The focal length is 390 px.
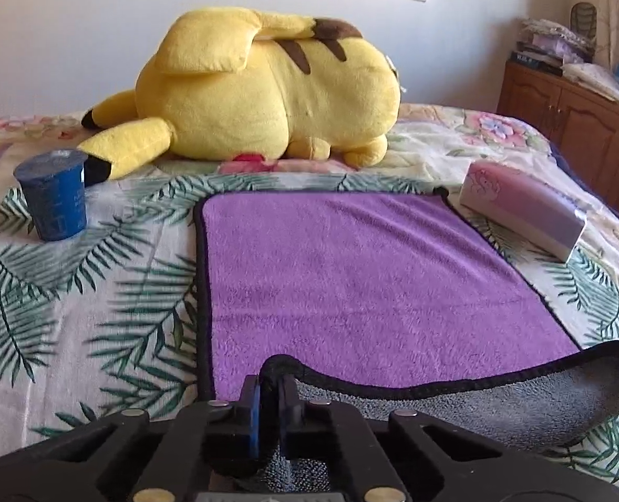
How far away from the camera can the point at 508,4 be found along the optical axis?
1.397 metres

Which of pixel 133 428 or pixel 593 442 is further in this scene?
pixel 593 442

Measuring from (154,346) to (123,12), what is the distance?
145.3 cm

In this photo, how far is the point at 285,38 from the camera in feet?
1.636

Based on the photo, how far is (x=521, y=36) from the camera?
147.5 cm

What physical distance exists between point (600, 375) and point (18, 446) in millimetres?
350

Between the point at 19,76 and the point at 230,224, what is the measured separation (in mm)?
1496

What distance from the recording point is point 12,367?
17.4 cm

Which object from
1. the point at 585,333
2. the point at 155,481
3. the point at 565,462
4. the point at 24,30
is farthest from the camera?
the point at 24,30

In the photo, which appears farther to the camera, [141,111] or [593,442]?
[141,111]

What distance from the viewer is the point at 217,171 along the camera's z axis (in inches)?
18.67

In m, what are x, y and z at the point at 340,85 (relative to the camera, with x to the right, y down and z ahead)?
(0.046, -0.232, 0.513)

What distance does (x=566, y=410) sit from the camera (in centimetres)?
18.0

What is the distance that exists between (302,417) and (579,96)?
1.689 metres

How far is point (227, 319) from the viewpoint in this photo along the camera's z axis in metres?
0.232

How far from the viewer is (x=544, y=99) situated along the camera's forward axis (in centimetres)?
138.8

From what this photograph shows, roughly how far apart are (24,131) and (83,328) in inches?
22.17

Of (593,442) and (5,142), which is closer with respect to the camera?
(593,442)

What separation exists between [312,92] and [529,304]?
384mm

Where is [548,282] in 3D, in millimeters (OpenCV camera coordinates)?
(239, 25, 336)

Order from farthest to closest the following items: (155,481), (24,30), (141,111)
(24,30) > (141,111) > (155,481)

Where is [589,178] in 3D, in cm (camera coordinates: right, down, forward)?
(108.7, -31.1, 121.3)

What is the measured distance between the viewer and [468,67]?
156.5 centimetres
